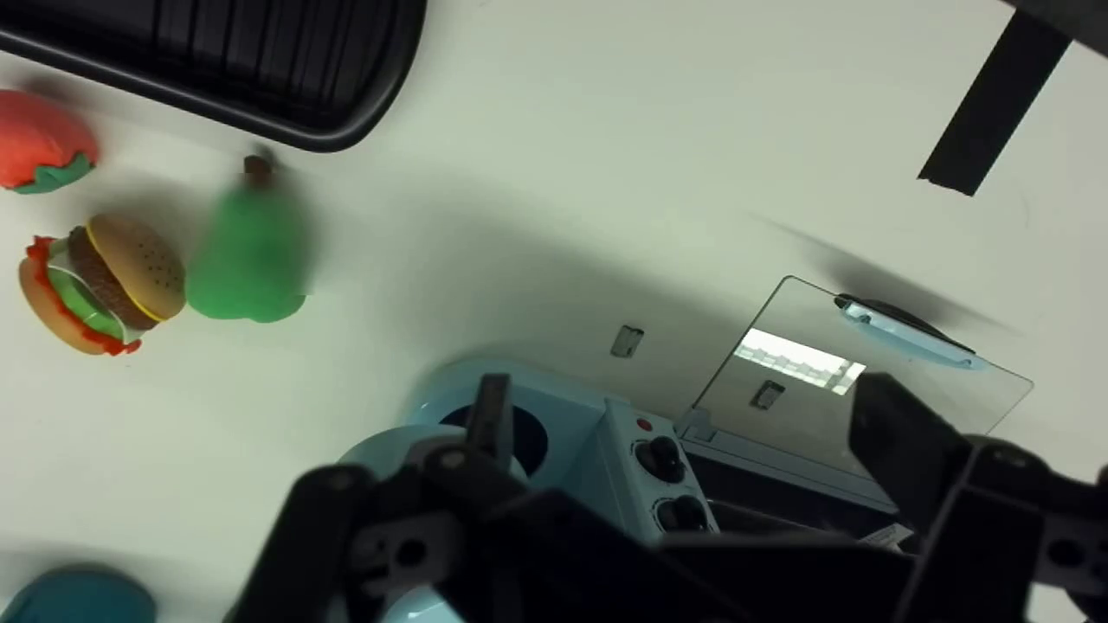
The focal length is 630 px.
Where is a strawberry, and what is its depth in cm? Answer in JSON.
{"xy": [43, 138], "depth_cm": 33.0}
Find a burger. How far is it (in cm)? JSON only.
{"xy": [104, 280], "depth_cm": 35.6}
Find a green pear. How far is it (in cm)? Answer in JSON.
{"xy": [246, 260], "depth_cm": 36.2}
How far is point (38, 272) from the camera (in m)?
0.350
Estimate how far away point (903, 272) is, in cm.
49.3
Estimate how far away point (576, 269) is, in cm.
45.4
